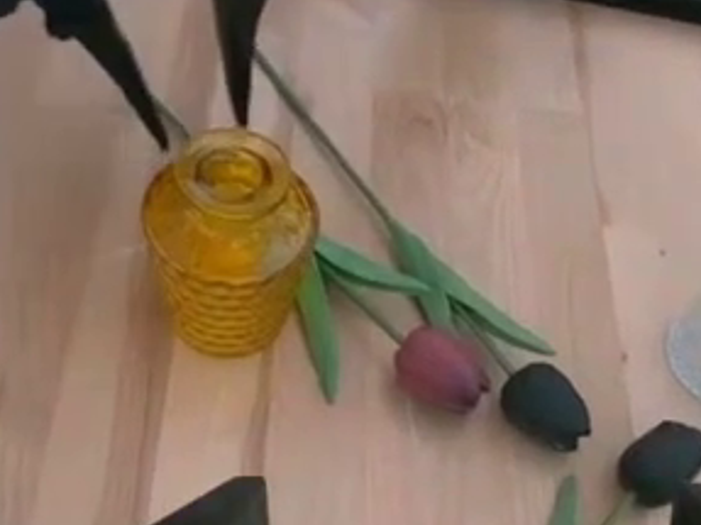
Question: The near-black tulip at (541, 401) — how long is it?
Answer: about 4.4cm

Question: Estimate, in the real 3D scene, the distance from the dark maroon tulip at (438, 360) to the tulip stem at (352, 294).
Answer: about 6.4cm

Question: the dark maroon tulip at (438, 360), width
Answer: about 4.4cm

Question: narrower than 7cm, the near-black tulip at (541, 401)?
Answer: yes

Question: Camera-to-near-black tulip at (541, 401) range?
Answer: about 36.7cm

